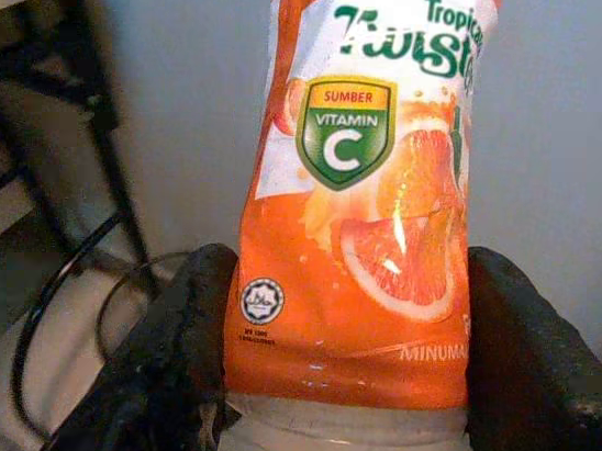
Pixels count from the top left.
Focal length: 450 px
### the depth at pixel [267, 395] (m)? Just the number.
0.074

### How much distance separates the camera from pixel [447, 146] (m)? Just the number.
0.082

### Please compare pixel [110, 296] and pixel [314, 201] and say which is nearer to the camera.
pixel [314, 201]

### Has pixel [425, 131] got more than 0.046 m of space between it and the camera?
Yes.

### What's the z-distance of pixel [413, 389] from the camera (m)? Just the number.
0.070

### I want to know how far pixel [402, 31] is from the camera. [m] Just the number.
0.084

### dist pixel [413, 389] to pixel [110, 296] (m)? Just the number.
0.879

